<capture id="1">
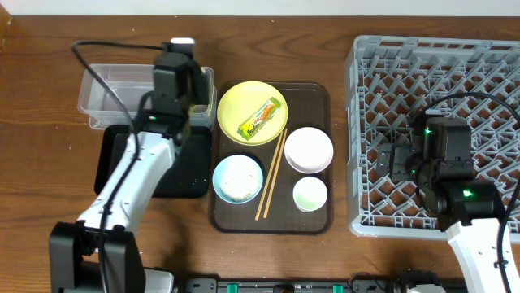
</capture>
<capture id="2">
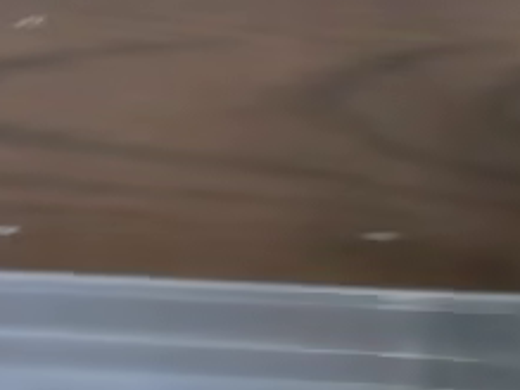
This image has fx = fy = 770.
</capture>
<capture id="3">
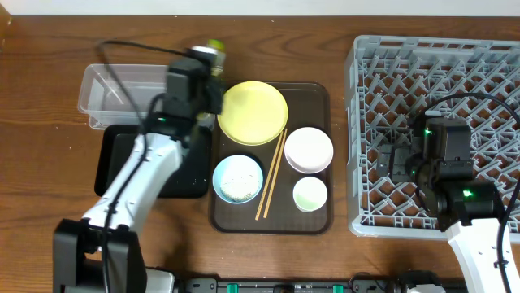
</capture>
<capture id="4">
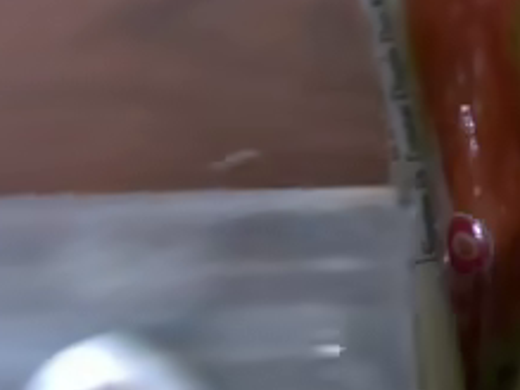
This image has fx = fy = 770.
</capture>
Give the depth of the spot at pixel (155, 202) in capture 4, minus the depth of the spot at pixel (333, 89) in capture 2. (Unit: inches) -2.0
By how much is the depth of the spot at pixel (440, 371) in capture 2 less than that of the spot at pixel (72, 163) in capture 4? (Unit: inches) 1.8
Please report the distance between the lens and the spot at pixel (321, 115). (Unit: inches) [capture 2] 13.7
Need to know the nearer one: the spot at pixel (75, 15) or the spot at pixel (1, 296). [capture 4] spot at pixel (1, 296)
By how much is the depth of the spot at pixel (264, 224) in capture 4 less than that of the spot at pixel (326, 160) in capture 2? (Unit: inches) 1.8
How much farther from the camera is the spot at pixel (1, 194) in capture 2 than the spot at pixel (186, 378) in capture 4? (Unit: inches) 4.0
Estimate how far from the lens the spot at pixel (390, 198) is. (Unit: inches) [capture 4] 11.3
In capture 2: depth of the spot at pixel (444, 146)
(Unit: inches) 12.8
